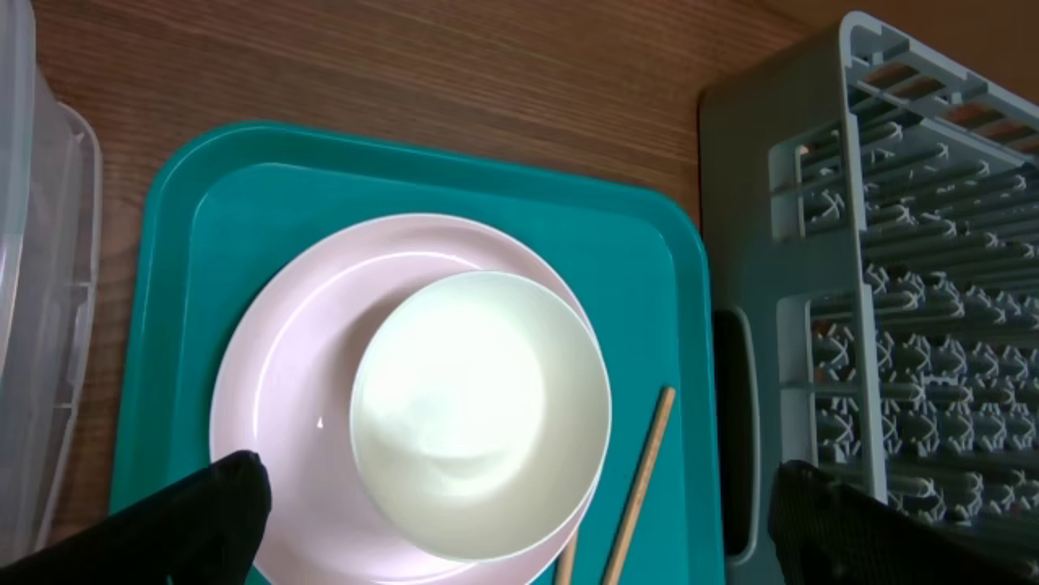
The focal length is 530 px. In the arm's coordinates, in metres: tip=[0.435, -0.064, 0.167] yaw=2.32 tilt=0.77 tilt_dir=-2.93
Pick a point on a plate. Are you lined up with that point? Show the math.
Plate: pixel (319, 309)
Where the gripper would land if lowered straight down: (362, 426)
Gap right in the picture ≈ -0.020 m
Gap up in the picture ≈ 0.050 m
Picture right, in the arm's axes = (cos(yaw), sin(yaw)) = (cos(2.32), sin(2.32)) = (-0.681, 0.732)
Picture up, in the arm's axes = (-sin(yaw), cos(yaw)) = (-0.732, -0.681)
Move = gap right * picture right + gap up * picture up = -0.020 * (-0.681, 0.732) + 0.050 * (-0.732, -0.681) = (-0.023, -0.049) m
New position = tip + move = (0.435, -0.064) + (-0.023, -0.049) = (0.412, -0.113) m
Distance to move = sqrt((-0.023)^2 + (-0.049)^2) = 0.054 m
Lined up (within 0.02 m)? 0.054 >= 0.02, so no
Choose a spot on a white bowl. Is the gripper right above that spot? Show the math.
White bowl: pixel (481, 398)
Where the gripper would land if lowered straight down: (362, 426)
Gap right in the picture ≈ 0.060 m
Gap up in the picture ≈ 0.012 m
Picture right, in the arm's axes = (cos(yaw), sin(yaw)) = (cos(2.32), sin(2.32)) = (-0.681, 0.732)
Picture up, in the arm's axes = (-sin(yaw), cos(yaw)) = (-0.732, -0.681)
Move = gap right * picture right + gap up * picture up = 0.060 * (-0.681, 0.732) + 0.012 * (-0.732, -0.681) = (-0.050, 0.036) m
New position = tip + move = (0.435, -0.064) + (-0.050, 0.036) = (0.385, -0.028) m
Distance to move = sqrt((-0.050)^2 + 0.036^2) = 0.062 m
Lined up (within 0.02 m)? 0.062 >= 0.02, so no
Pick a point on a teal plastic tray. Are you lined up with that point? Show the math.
Teal plastic tray: pixel (265, 186)
Where the gripper would land if lowered straight down: (362, 426)
Gap right in the picture ≈ -0.048 m
Gap up in the picture ≈ 0.107 m
Picture right, in the arm's axes = (cos(yaw), sin(yaw)) = (cos(2.32), sin(2.32)) = (-0.681, 0.732)
Picture up, in the arm's axes = (-sin(yaw), cos(yaw)) = (-0.732, -0.681)
Move = gap right * picture right + gap up * picture up = -0.048 * (-0.681, 0.732) + 0.107 * (-0.732, -0.681) = (-0.046, -0.108) m
New position = tip + move = (0.435, -0.064) + (-0.046, -0.108) = (0.389, -0.172) m
Distance to move = sqrt((-0.046)^2 + (-0.108)^2) = 0.117 m
Lined up (within 0.02 m)? 0.117 >= 0.02, so no
